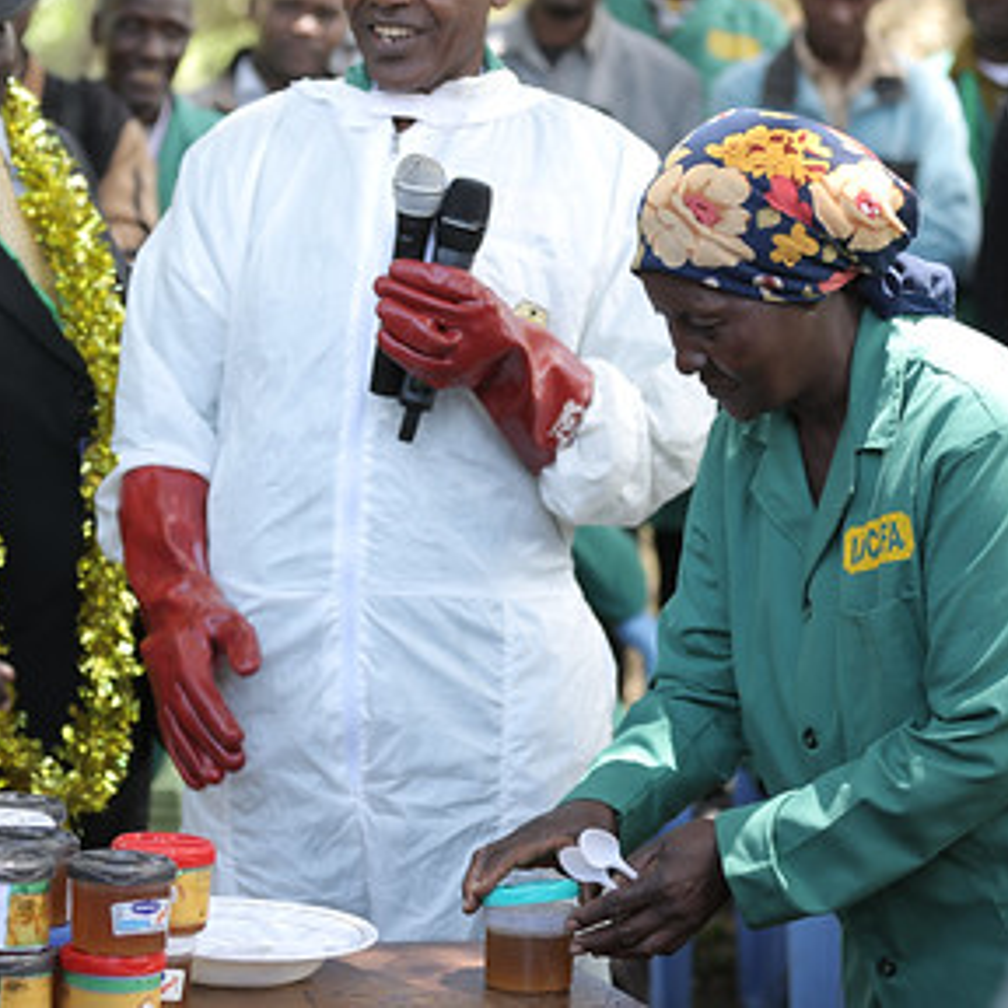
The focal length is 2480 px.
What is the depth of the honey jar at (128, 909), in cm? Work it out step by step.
Edge pixels: (122, 850), (122, 957)
Real size ≈ 13.0 cm
Size in pixels = 957 − 850 = 107 px
Distance = focal length × real size ÷ size in pixels = 2480 × 13.0 ÷ 107 = 301.3 cm
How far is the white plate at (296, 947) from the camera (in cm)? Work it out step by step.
Edge pixels: (195, 937), (374, 946)
Real size ≈ 24.6 cm
Size in pixels = √((374 − 195)² + (946 − 937)²) = 179 px
Distance = focal length × real size ÷ size in pixels = 2480 × 24.6 ÷ 179 = 340.8 cm
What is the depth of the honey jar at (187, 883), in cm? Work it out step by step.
Edge pixels: (111, 846), (214, 846)
Real size ≈ 13.9 cm
Size in pixels = 214 − 111 = 103 px
Distance = focal length × real size ÷ size in pixels = 2480 × 13.9 ÷ 103 = 334.7 cm
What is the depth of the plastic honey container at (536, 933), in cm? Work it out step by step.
Edge pixels: (532, 870), (531, 996)
Real size ≈ 16.8 cm
Size in pixels = √((532 − 531)² + (996 − 870)²) = 126 px
Distance = focal length × real size ÷ size in pixels = 2480 × 16.8 ÷ 126 = 330.7 cm
